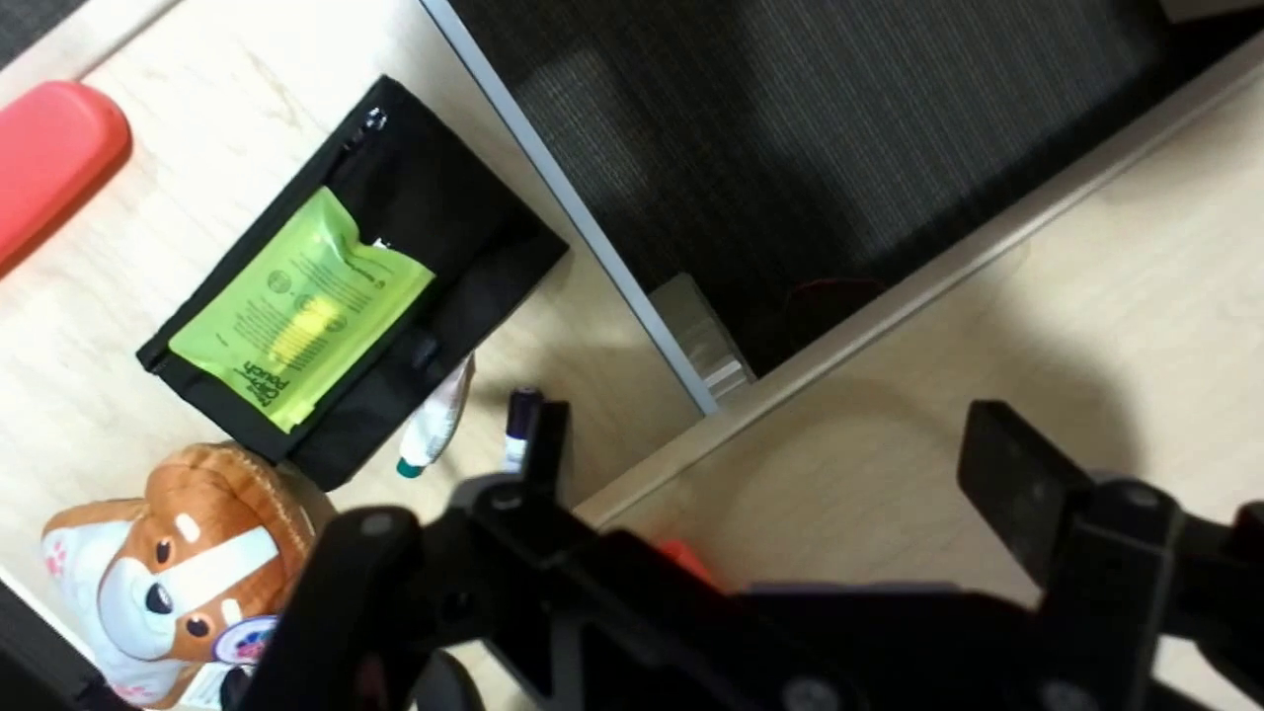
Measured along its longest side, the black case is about 0.166 m.
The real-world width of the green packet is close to 0.059 m.
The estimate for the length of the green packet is 0.086 m.
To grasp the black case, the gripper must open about 0.102 m.
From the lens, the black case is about 0.307 m away.
